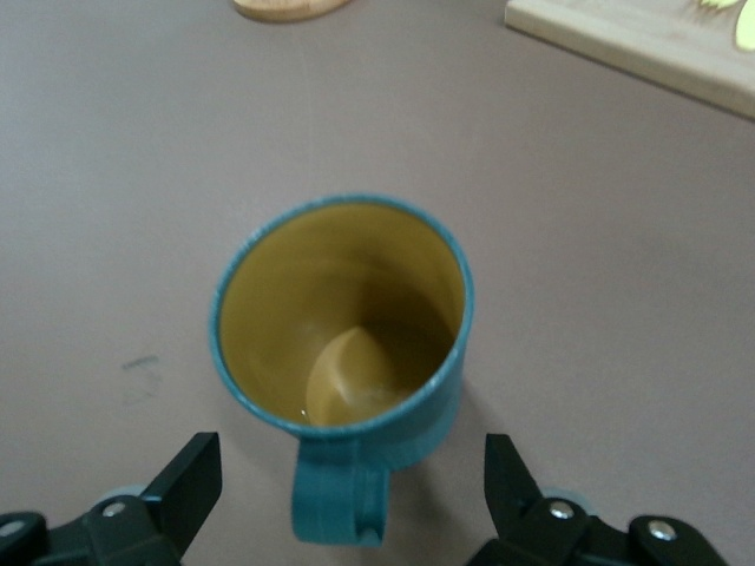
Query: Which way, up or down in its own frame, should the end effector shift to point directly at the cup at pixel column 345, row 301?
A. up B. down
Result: A
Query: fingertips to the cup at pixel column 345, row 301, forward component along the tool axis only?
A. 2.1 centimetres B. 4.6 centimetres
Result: B
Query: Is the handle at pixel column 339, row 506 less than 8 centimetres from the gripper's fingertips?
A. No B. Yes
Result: B
